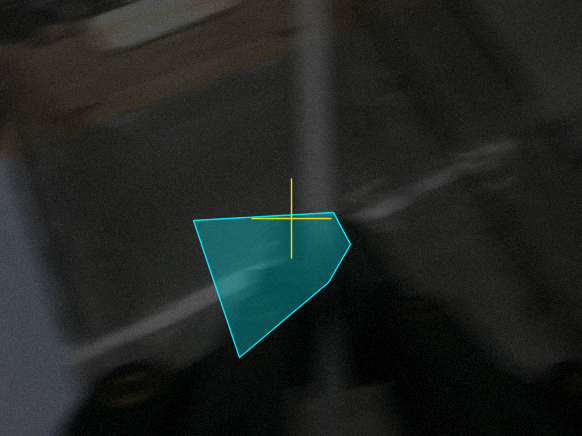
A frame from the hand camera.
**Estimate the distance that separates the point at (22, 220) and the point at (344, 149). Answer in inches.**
7.2 in.

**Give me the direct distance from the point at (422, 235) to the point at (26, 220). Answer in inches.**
8.5 in.

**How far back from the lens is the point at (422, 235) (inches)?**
8.1 in.

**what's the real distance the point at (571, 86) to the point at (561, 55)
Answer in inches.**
0.9 in.

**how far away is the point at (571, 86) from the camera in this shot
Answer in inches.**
9.4 in.

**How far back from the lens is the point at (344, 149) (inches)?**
8.9 in.

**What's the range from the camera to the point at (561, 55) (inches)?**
9.7 in.

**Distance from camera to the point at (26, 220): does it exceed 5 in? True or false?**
True.

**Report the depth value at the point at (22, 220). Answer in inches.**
8.4 in.

